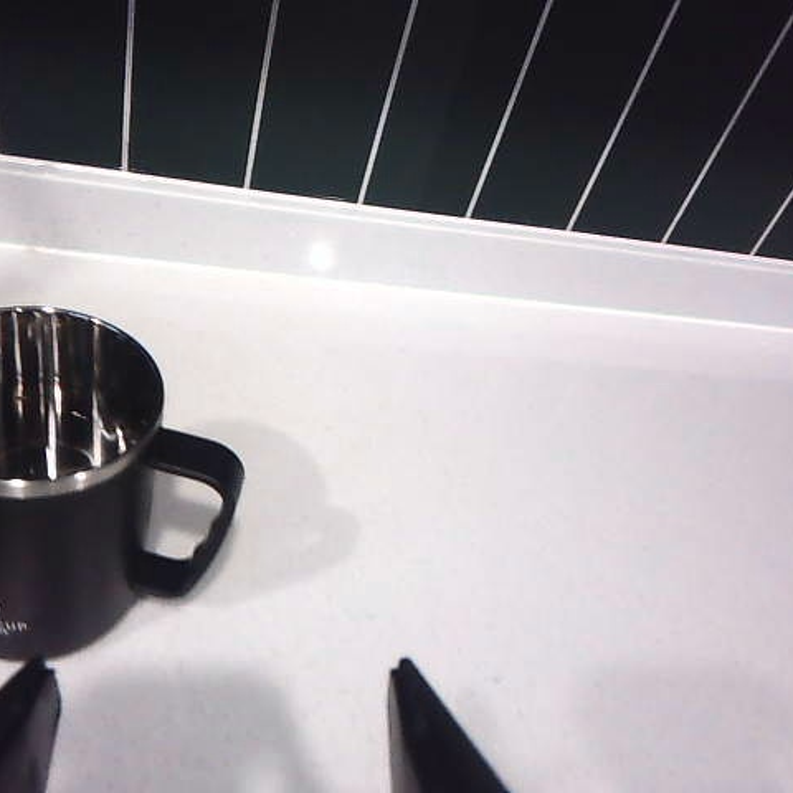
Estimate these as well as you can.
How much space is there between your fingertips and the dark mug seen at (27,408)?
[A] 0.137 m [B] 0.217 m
B
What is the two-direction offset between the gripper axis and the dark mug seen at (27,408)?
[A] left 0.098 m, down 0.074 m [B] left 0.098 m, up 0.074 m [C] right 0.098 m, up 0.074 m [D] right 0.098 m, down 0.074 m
A
